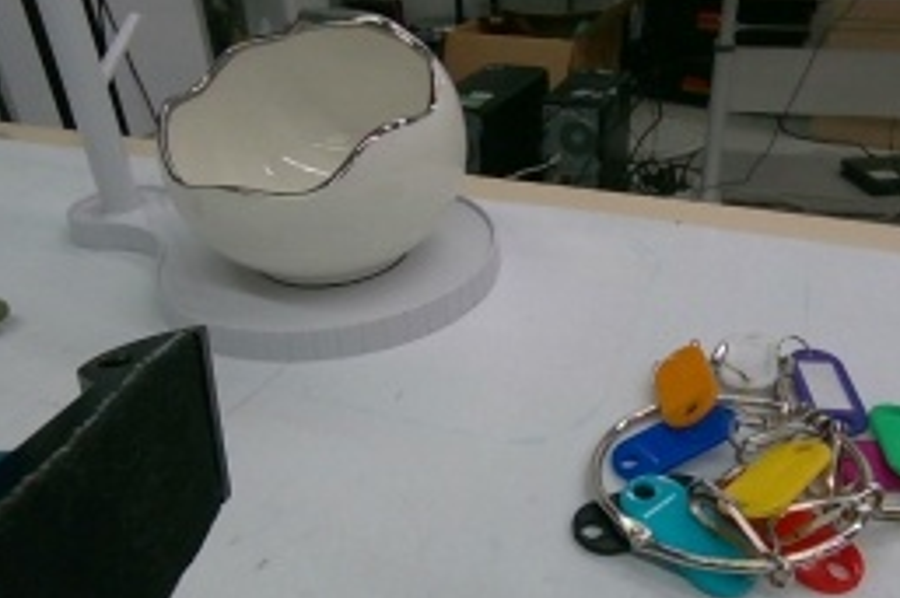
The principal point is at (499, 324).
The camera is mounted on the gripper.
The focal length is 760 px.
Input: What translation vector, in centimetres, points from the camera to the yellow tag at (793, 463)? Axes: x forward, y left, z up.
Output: (23.2, -8.9, -4.3)
